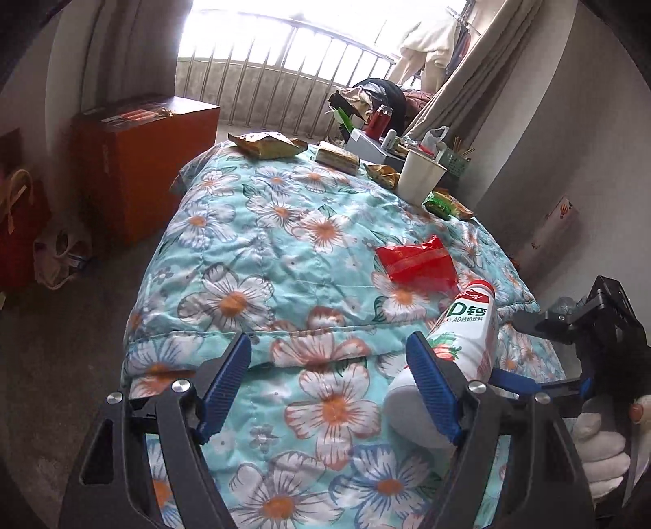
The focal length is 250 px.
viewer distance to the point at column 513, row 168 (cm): 107.1
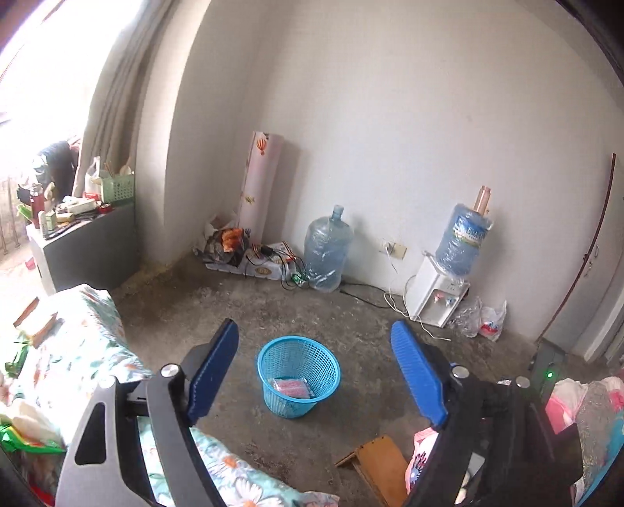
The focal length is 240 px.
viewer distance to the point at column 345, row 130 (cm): 128.0
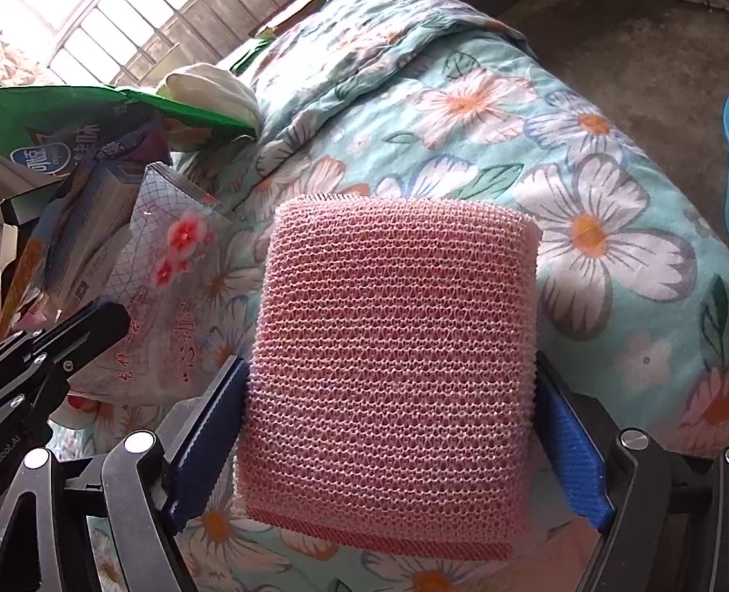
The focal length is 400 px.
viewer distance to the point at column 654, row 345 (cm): 10.3
